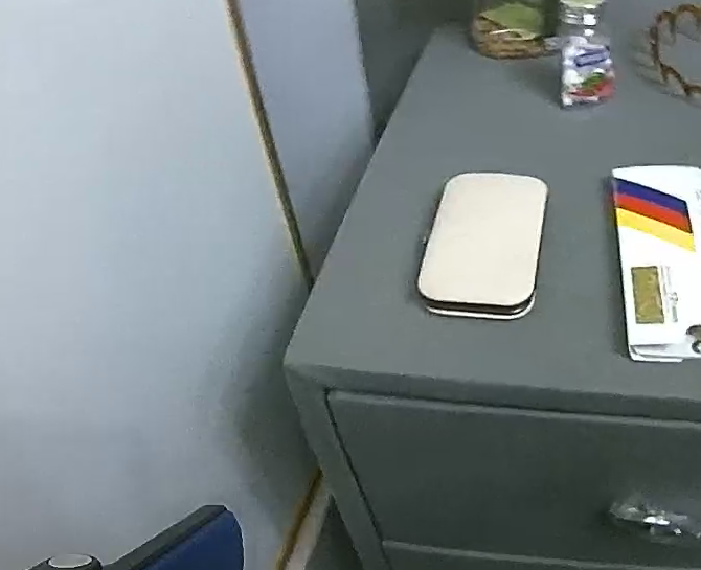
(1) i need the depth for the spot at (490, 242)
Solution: roughly 63.5 centimeters
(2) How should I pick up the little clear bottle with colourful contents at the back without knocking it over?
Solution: Grip it gently around its sides and lift straight up.
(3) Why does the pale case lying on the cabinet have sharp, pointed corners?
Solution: It doesn't; its corners are rounded.
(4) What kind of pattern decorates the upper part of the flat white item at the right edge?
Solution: It has slanted bands of blue, red and yellow.
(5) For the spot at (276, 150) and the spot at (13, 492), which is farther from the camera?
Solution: the spot at (276, 150)
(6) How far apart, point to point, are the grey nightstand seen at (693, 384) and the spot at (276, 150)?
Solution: roughly 44.7 centimeters
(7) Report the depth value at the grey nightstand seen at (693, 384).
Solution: roughly 51.0 centimeters
